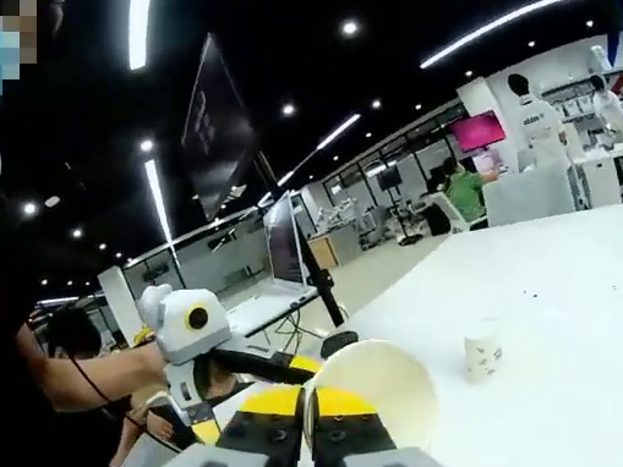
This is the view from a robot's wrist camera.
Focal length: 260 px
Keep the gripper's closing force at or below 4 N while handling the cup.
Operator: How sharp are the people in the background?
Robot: Somewhat blurry
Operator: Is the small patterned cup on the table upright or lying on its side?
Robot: Upright
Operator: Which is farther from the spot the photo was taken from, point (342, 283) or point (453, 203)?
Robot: point (342, 283)
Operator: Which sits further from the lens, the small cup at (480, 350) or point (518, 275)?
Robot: point (518, 275)
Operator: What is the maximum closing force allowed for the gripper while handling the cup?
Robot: The maximum closing force allowed is 4 N.
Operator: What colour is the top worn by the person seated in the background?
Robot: The seated person's top is green.
